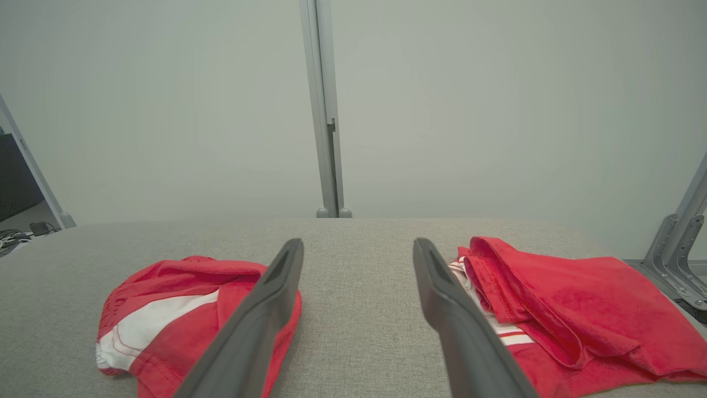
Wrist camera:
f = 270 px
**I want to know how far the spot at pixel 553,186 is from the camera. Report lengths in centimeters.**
It's 73.9 cm away.

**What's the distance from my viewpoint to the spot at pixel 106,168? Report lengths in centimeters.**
About 86.5 cm from the camera.

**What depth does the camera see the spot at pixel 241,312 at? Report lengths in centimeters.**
Approximately 7.2 cm.

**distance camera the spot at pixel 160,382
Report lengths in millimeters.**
Roughly 192 mm from the viewpoint.

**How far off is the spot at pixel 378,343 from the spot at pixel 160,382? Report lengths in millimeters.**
175 mm or so.

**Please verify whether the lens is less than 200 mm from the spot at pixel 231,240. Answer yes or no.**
No

